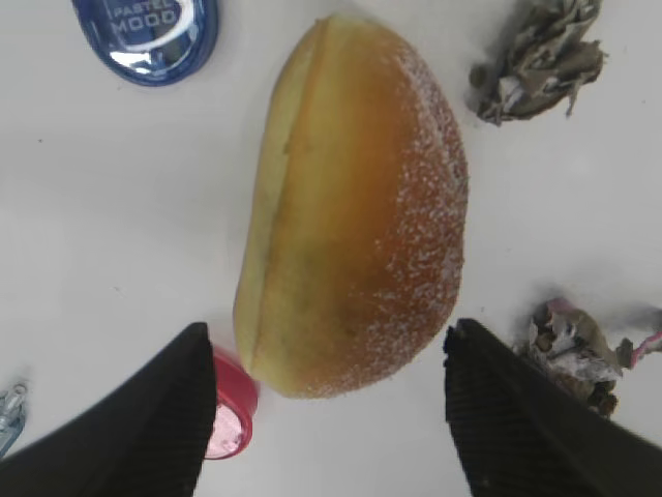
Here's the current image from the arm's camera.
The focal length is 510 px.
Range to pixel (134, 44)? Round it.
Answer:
roughly 14cm
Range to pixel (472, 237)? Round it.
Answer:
roughly 19cm
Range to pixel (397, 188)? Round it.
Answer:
roughly 12cm
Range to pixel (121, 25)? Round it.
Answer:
roughly 14cm
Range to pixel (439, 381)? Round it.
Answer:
roughly 21cm
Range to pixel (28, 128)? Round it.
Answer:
roughly 17cm
